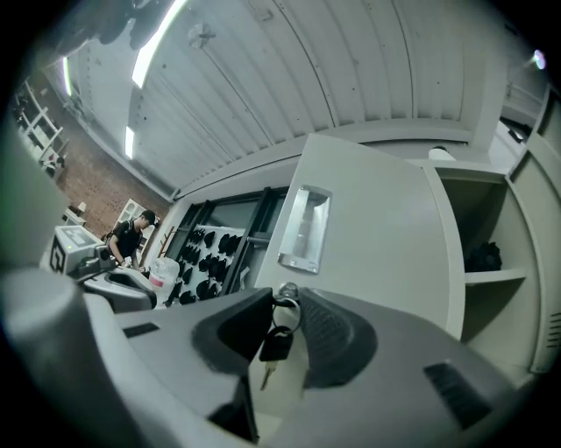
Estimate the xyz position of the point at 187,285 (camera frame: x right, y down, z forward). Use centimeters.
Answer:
(-148.1, 96.3, 163.3)

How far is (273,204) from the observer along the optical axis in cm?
168.7

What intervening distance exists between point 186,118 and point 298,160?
1.643 m

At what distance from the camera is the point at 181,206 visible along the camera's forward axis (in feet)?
9.658

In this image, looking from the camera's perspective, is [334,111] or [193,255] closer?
[334,111]

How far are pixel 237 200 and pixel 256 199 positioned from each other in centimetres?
46.6

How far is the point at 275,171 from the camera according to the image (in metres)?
1.412

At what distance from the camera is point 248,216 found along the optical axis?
1784mm

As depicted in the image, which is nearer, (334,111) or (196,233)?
(334,111)

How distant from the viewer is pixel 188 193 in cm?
283.0

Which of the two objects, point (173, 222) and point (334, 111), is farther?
point (173, 222)

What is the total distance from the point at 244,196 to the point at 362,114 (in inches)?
72.16

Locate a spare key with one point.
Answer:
[273, 346]

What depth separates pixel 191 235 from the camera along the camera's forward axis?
224.9 centimetres

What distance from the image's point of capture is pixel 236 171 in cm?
171.9

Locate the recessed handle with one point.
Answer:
(303, 230)

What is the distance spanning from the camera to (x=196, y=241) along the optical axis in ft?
6.754

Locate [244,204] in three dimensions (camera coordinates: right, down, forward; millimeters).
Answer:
(-635, -286, 2013)

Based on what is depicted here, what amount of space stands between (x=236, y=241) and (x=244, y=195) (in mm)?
824
